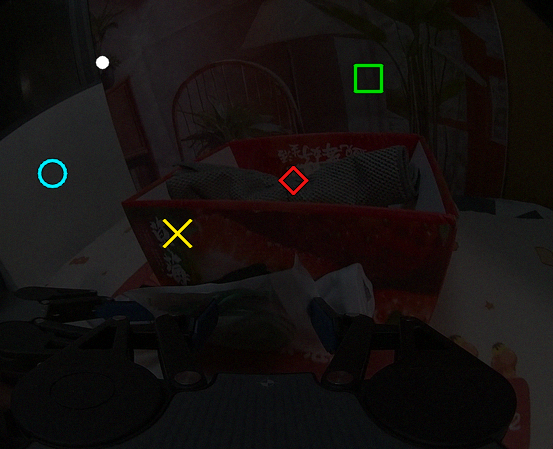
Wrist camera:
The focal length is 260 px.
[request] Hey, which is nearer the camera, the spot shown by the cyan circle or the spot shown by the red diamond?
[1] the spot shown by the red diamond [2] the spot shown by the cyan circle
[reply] 1
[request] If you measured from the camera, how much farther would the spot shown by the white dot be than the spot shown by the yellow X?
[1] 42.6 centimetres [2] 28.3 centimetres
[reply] 1
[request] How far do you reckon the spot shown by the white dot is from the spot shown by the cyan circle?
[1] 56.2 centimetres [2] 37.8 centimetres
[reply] 1
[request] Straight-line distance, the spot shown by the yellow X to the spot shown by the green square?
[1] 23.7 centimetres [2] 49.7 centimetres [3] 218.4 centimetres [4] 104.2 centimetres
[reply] 2
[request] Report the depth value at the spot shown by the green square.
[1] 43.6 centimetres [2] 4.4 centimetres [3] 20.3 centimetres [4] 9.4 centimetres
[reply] 1
